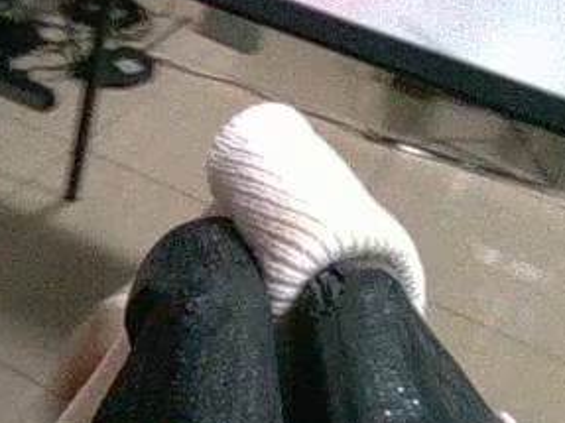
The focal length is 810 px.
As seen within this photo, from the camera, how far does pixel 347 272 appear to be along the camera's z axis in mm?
77

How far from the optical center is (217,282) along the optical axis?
0.245ft

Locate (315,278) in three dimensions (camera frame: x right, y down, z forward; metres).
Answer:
(0.003, 0.006, 0.078)

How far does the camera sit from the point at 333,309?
73 mm

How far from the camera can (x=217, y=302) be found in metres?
0.07

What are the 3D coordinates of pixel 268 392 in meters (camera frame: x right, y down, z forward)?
(-0.001, 0.015, 0.066)

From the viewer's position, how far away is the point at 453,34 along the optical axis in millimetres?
525

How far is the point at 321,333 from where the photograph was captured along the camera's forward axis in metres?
0.07

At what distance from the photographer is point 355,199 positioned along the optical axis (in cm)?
8.6

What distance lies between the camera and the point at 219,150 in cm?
9.2

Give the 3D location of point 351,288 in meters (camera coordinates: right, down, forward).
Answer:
(0.006, 0.007, 0.075)

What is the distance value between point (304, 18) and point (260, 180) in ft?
1.49

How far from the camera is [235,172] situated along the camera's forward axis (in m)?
0.09
